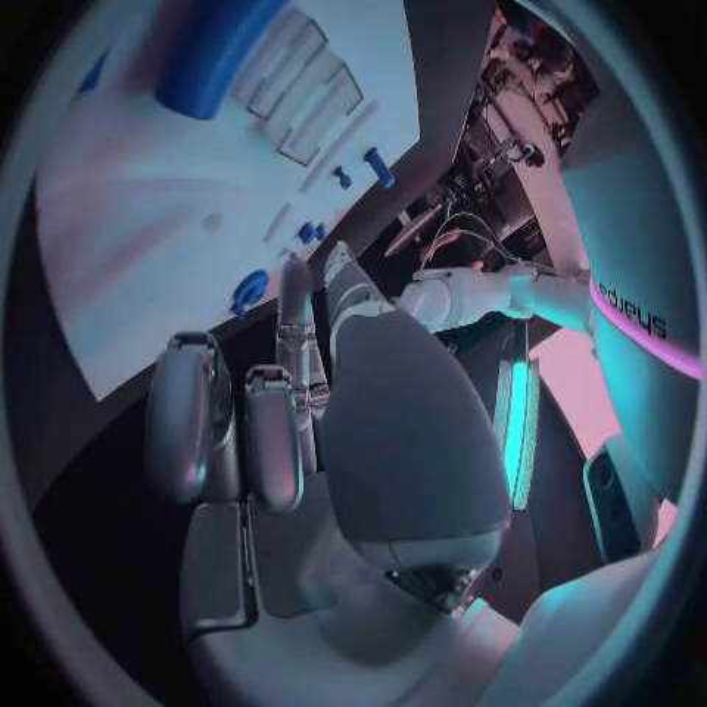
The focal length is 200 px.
Q: Can you estimate how far point (265, 170) is from the gear at (251, 289)? Tell me briefly.
A: Somewhere around 16.8 centimeters.
Q: How far is the gear at (251, 289) from me, looking through this camera? Tell me briefly.
A: Estimated at 26.8 centimeters.
Q: Does point (308, 221) lie beyond 10 centimeters of the camera? (yes/no)
A: Yes.
Q: does point (361, 178) sit further than 10 centimeters away from the lens
(yes/no)
A: Yes.
Q: Depth difference? point (510, 401) vs. point (265, 170). Tell me briefly.
A: Around 34.2 centimeters deeper.
Q: Not the pixel distance, the real one: how far is point (361, 178) from point (510, 401)? Tell me briefly.
A: Straight line: 60.5 centimeters.
Q: Along the viewing direction, how far away is point (221, 315)? Tell me briefly.
A: Maybe 27.8 centimeters.
